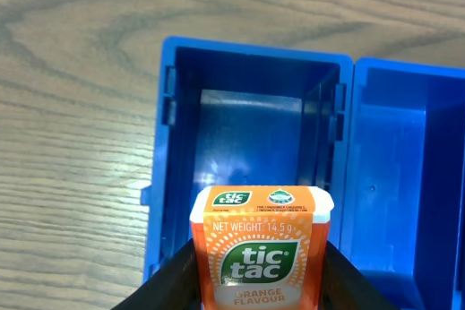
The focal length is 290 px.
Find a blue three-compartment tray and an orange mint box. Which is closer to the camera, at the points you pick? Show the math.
Blue three-compartment tray: at (415, 137), depth ≈ 22.7 cm
Orange mint box: at (259, 225), depth ≈ 6.9 cm
Depths: 6.9 < 22.7
Answer: orange mint box
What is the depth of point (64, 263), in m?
0.219
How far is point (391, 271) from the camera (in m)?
0.224
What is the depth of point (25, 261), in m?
0.217
